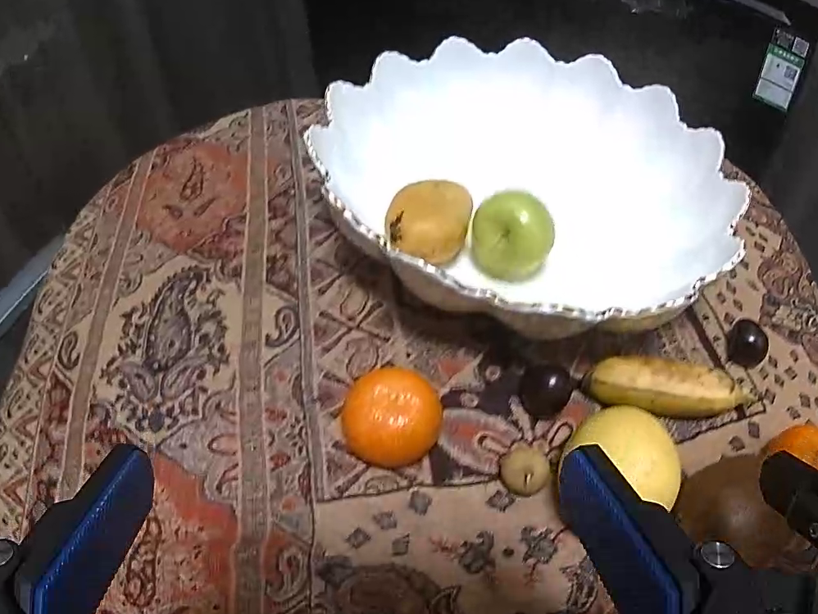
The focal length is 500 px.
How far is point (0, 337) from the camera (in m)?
0.401
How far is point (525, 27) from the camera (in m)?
0.460
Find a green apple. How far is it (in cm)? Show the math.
Position in the image: (512, 234)
Edges: (512, 190), (512, 283)
Span in pixels = 283 − 190 = 93 px
Actual span ≈ 5.2 cm
Depth = focal length × actual span ÷ span in pixels = 500 × 5.2 ÷ 93 = 28.0 cm
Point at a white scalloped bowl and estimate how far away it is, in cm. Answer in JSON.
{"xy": [633, 209], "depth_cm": 31.3}
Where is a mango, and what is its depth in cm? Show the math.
Position in the image: (429, 221)
Edges: (387, 210), (468, 229)
Span in pixels = √((468 − 387)² + (229 − 210)²) = 83 px
Actual span ≈ 4.8 cm
Depth = focal length × actual span ÷ span in pixels = 500 × 4.8 ÷ 83 = 28.9 cm
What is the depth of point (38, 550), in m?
0.066
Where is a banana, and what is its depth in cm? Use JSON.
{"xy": [666, 387], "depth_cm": 21.6}
